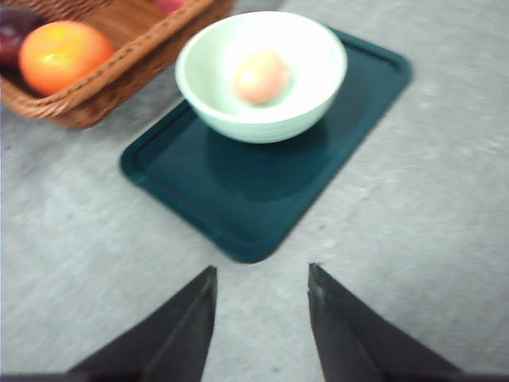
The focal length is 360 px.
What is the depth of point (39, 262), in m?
0.28
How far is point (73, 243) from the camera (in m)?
0.29
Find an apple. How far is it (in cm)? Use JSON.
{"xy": [18, 20], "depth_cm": 34.1}
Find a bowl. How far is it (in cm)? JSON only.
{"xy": [313, 53], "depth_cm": 32.0}
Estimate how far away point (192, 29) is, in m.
0.37
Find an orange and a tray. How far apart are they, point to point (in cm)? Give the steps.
Orange: at (62, 51), depth ≈ 30.8 cm
Tray: at (242, 192), depth ≈ 29.7 cm
Offset across the image ≈ 19.6 cm
Depth offset = 30.8 − 29.7 = 1.1 cm
Distance = √(offset across the image² + depth offset²) = √(19.6² + 1.1²) = 19.6 cm
